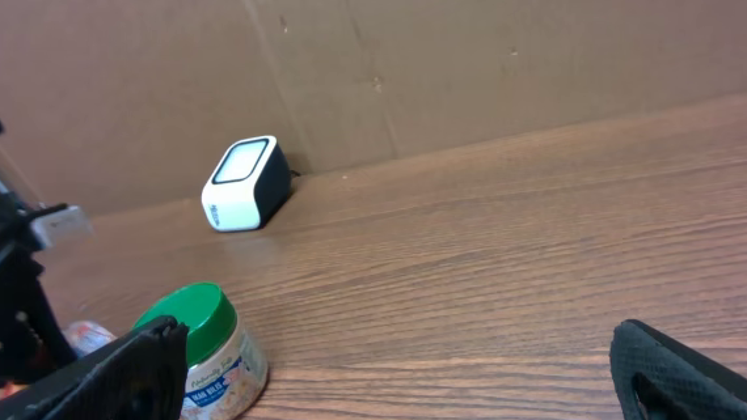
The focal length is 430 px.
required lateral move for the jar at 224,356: left
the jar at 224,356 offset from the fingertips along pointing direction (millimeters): 141
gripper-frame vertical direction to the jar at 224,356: down
